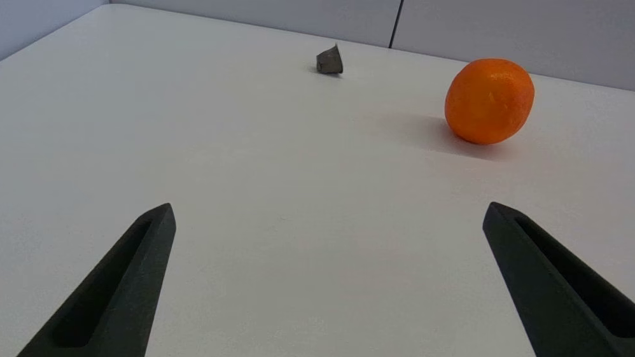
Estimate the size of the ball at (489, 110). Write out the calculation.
Physical size ≈ 7.4 cm
Endpoints: (489, 58), (489, 144)
Apparent size = 144 − 58 = 86 px
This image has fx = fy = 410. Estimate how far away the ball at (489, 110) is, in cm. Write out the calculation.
Depth = focal length × physical size / apparent size = 410 × 7.4 / 86 = 35.3 cm
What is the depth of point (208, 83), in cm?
42.2
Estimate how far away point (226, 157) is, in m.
0.324
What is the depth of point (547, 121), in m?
0.466
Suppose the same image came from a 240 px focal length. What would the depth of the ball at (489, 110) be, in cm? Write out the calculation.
Depth = focal length × physical size / apparent size = 240 × 7.4 / 86 = 20.7 cm
